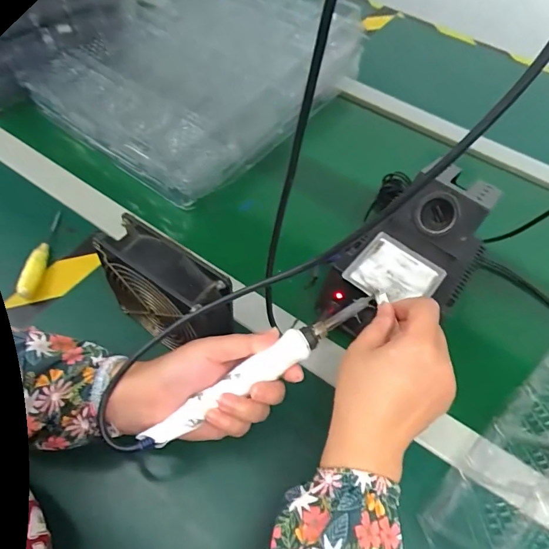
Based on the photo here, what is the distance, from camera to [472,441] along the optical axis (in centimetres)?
39.6

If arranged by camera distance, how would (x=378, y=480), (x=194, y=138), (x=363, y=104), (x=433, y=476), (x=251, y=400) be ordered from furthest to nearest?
(x=363, y=104) > (x=194, y=138) > (x=433, y=476) > (x=251, y=400) > (x=378, y=480)

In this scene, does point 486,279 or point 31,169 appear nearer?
point 31,169

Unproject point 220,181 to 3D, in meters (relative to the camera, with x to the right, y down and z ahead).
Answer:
(-0.072, -0.125, 0.576)

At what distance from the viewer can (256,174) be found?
633 millimetres

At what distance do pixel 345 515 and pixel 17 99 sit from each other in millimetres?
681

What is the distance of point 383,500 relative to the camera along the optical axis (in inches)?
10.58

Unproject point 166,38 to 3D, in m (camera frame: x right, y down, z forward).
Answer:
(-0.171, -0.373, 0.676)

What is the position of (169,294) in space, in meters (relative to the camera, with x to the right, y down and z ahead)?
(-0.081, 0.016, 0.330)

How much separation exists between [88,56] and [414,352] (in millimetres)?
647

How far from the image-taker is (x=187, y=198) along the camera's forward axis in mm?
543

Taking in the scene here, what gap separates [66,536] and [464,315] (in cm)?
73.2

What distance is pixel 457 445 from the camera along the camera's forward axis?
39.6cm

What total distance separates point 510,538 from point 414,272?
213mm

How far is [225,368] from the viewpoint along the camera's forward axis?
330 mm

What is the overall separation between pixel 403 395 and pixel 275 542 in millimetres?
124

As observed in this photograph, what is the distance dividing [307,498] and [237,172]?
42.5cm

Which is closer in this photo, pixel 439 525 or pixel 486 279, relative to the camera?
pixel 439 525

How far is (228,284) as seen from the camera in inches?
13.65

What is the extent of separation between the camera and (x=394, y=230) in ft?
1.349

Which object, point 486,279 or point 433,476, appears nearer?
point 433,476

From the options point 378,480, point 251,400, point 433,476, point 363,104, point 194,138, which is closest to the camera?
point 378,480

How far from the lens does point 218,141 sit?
0.580 metres
